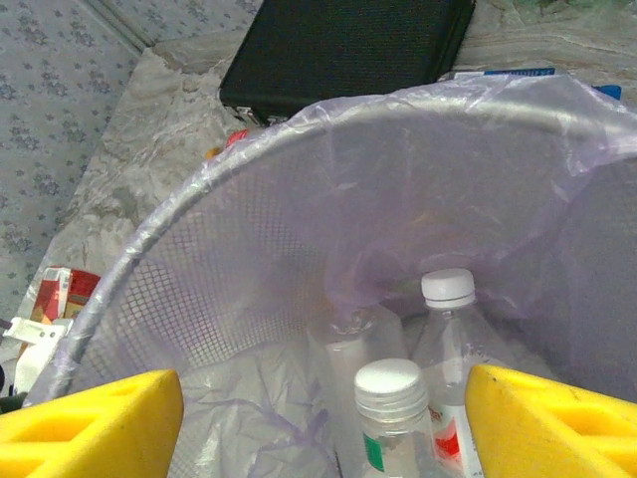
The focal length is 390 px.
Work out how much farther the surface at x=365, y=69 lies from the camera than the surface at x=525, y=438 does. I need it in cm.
roughly 37.0 cm

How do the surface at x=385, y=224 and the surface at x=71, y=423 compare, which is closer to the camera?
the surface at x=71, y=423

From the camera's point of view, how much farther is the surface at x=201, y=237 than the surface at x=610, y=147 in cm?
roughly 8.0 cm

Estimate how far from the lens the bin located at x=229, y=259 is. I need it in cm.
roughly 19.3 cm

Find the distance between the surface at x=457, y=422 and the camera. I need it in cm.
roughly 23.7 cm

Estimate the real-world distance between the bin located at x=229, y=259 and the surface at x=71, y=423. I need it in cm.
roughly 12.4 cm

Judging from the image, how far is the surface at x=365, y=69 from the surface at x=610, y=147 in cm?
roughly 38.1 cm

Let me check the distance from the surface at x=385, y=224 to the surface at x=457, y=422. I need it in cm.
roughly 14.5 cm

